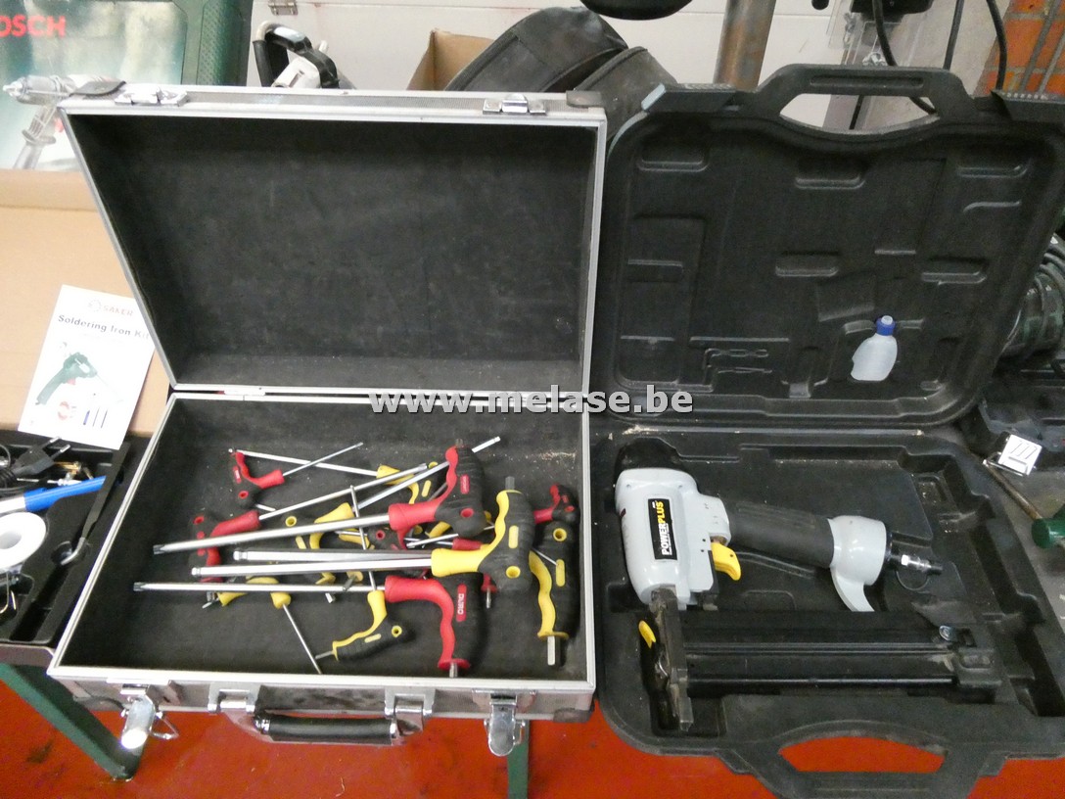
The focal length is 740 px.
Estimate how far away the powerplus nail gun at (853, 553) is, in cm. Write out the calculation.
Edges: (626, 568), (942, 568)
Real span across the view ~ 28.1 cm
Apparent span = 942 - 626 = 316 px
Depth = focal length * real span / apparent span = 740 * 28.1 / 316 = 65.8 cm
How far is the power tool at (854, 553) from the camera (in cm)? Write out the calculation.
Edges: (625, 569), (941, 569)
Real span across the view ~ 28.1 cm
Apparent span = 941 - 625 = 316 px
Depth = focal length * real span / apparent span = 740 * 28.1 / 316 = 65.8 cm
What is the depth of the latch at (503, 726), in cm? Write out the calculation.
Edges: (505, 695), (505, 757)
Real span across the view ~ 4.8 cm
Apparent span = 757 - 695 = 62 px
Depth = focal length * real span / apparent span = 740 * 4.8 / 62 = 57.3 cm
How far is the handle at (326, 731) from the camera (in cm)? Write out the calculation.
Edges: (252, 726), (400, 733)
Real span across the view ~ 12.2 cm
Apparent span = sqrt((400 - 252)**2 + (733 - 726)**2) = 148 px
Depth = focal length * real span / apparent span = 740 * 12.2 / 148 = 61.0 cm
